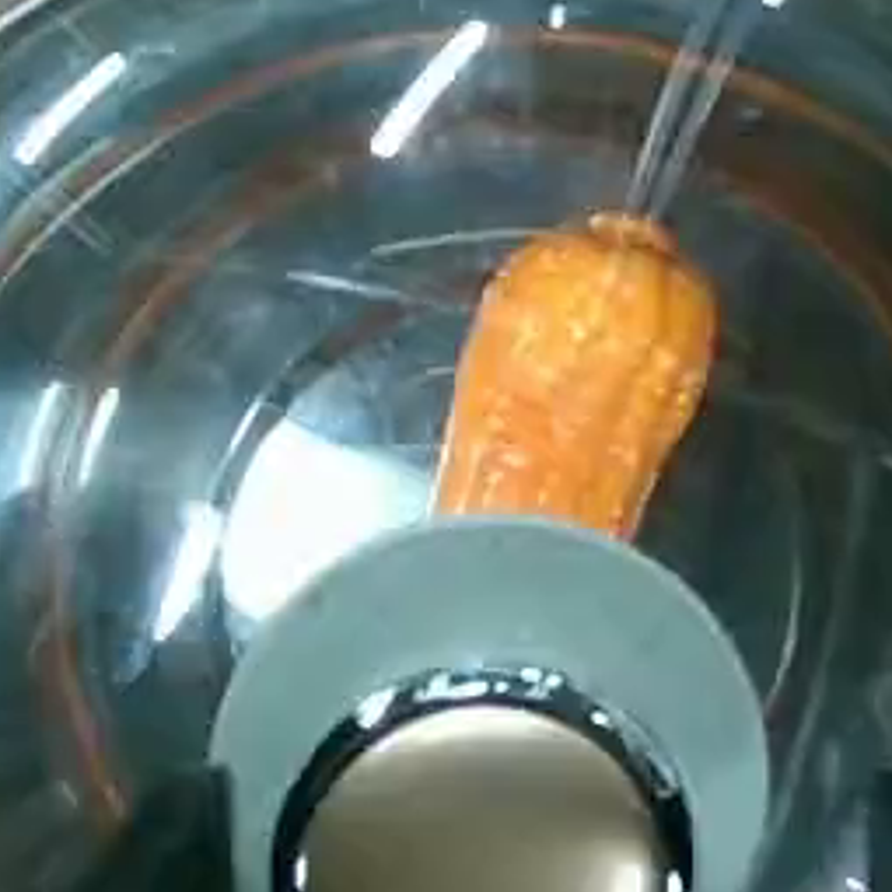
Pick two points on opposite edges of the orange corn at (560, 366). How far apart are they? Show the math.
True size: about 4.4 cm
Endpoints: (464, 348), (704, 394)
Apparent size = sqrt((704 - 464)^2 + (394 - 348)^2) = 244 px
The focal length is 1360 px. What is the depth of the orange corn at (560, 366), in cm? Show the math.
Depth = focal length * true size / apparent size = 1360 * 4.4 / 244 = 24.5 cm
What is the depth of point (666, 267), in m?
0.24
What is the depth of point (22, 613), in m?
0.23
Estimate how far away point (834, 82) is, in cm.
21.1
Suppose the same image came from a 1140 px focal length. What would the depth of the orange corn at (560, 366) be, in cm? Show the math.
Depth = focal length * true size / apparent size = 1140 * 4.4 / 244 = 20.6 cm
